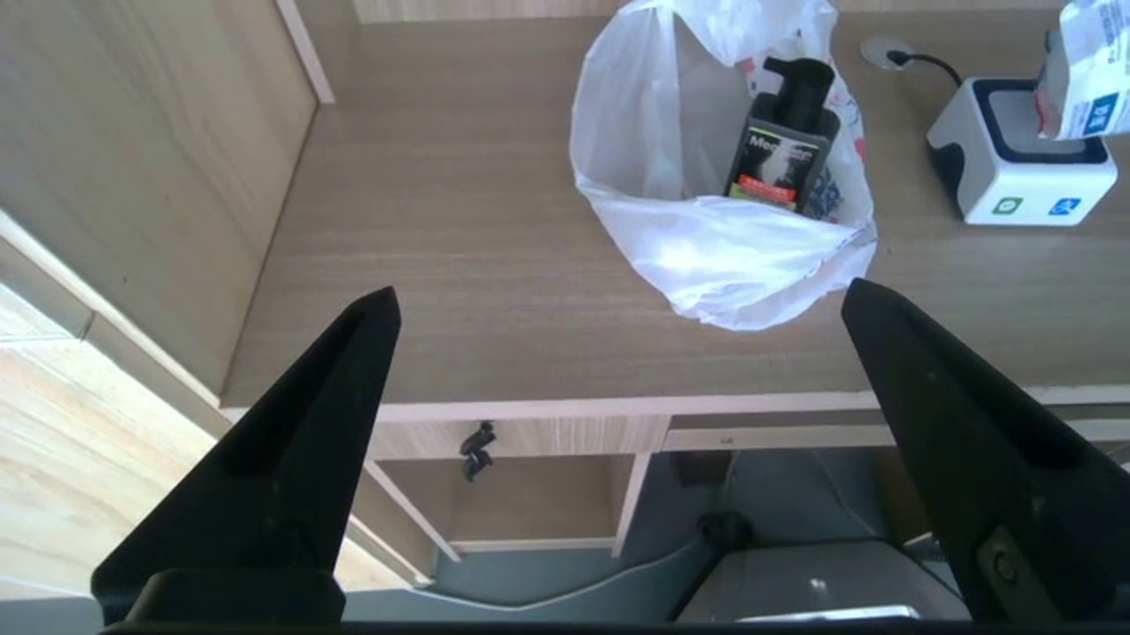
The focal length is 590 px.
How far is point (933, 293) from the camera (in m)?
0.445
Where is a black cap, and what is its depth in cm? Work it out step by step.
Position in the image: (809, 76)
Endpoints: (797, 129), (800, 59)
Apparent size = sqrt((800 - 797)^2 + (129 - 59)^2) = 70 px
Real size: about 4.4 cm
Distance = focal length * real size / apparent size = 590 * 4.4 / 70 = 37.1 cm
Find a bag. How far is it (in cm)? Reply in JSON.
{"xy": [744, 261], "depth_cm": 38.6}
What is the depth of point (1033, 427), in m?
0.086
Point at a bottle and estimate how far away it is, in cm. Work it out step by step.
Position in the image: (790, 129)
Endpoints: (747, 120), (830, 146)
Apparent size = sqrt((830 - 747)^2 + (146 - 120)^2) = 87 px
Real size: about 5.8 cm
Distance = focal length * real size / apparent size = 590 * 5.8 / 87 = 39.3 cm
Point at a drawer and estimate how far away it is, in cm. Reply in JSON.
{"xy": [567, 434], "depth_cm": 48.3}
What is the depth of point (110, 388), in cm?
34.1
